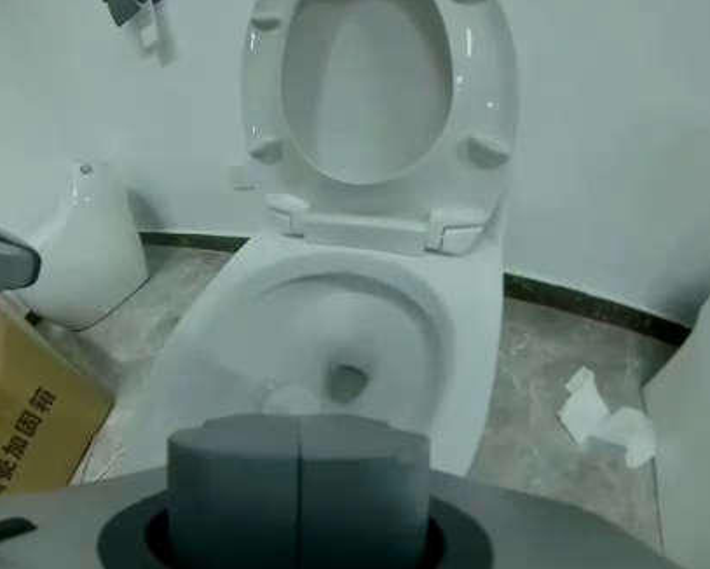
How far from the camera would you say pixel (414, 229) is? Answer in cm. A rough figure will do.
Pixel (414, 229) sits about 34cm away.

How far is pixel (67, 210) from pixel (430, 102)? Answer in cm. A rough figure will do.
113cm

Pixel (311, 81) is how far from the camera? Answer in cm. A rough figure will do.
32cm from the camera.

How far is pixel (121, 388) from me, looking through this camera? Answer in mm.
It's 574mm away.

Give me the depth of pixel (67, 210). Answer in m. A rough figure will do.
0.59m, roughly.

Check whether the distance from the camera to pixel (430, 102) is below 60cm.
Yes.

